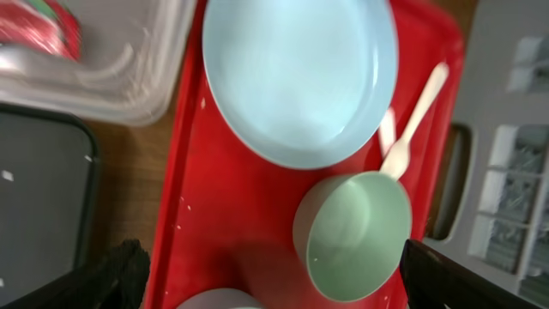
Operator check: the red tray at pixel <232, 197> left or right of TCP? Use a full sentence.

From the hand's current position, the red tray at pixel <232, 197> is to the left.

Looking down the gripper's axis, how far ahead of the tips is the spoon at pixel <397, 159>? Use a full sentence.

For the fingertips to be even with the spoon at pixel <397, 159>, the arm must advance 19.1 cm.

Measured only along the gripper's pointing direction, how far away from the fingertips is the red tray at pixel <232, 197>? Use a full sentence.

Ignoring sideways offset, the red tray at pixel <232, 197> is ahead of the fingertips along the gripper's axis by 12.4 cm.

Relative to the TCP, is the black tray at pixel <48, 145> off to the right? Return a boolean.

False

How much do the fingers need to go left or right to get in line with the spoon at pixel <397, 159>? Use a full sentence.

With respect to the gripper tips, the lateral displacement of the spoon at pixel <397, 159> is 12.9 cm right.

Along the gripper's pointing direction, would the black tray at pixel <48, 145> lie beyond a 5 cm advance? Return a boolean.

True

